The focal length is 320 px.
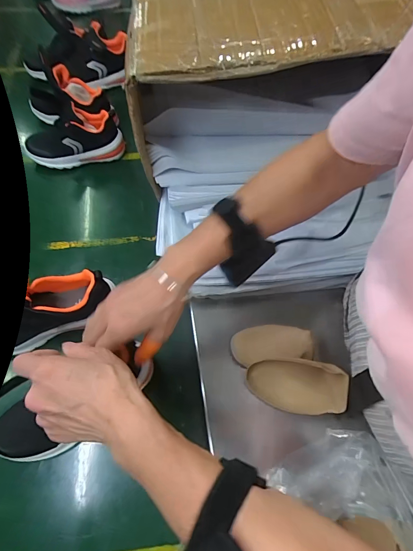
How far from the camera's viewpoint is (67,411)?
0.251 meters

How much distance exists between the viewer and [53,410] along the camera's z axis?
25.2 cm

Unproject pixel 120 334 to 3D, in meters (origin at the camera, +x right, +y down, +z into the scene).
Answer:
(-0.087, 0.060, 0.320)

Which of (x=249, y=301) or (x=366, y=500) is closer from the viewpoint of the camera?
(x=366, y=500)

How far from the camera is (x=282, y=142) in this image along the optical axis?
0.489 meters

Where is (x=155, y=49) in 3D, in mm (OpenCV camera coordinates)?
(-56, -247, 347)

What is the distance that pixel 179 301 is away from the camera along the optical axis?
328mm

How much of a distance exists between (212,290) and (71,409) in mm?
275

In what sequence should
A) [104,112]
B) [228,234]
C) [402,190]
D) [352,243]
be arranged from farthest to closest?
1. [104,112]
2. [352,243]
3. [228,234]
4. [402,190]

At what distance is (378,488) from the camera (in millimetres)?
393

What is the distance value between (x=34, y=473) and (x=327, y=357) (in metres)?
0.436

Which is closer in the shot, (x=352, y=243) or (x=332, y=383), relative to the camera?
(x=332, y=383)

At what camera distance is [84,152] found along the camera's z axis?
644mm

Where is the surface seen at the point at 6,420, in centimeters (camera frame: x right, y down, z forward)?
(-26.2, 19.0, 41.8)

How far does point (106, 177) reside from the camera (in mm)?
708

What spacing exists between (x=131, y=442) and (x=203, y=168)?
1.200ft

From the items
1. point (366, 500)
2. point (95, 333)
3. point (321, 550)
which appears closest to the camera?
point (321, 550)

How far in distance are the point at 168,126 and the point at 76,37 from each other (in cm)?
45.2

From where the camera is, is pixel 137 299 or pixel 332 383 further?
pixel 332 383

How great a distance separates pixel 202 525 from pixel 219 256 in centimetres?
21.5

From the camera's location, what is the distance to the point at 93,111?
652 millimetres

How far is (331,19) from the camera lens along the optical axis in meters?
0.366

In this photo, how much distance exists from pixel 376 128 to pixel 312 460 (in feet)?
1.280
